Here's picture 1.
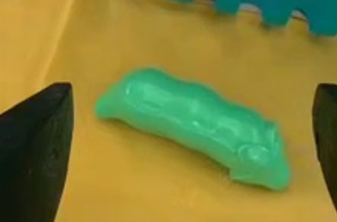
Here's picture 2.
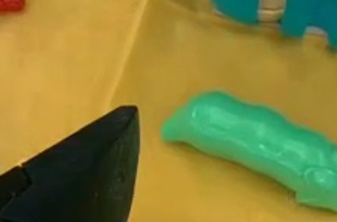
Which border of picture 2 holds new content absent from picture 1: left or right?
Left
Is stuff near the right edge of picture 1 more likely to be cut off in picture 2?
Yes
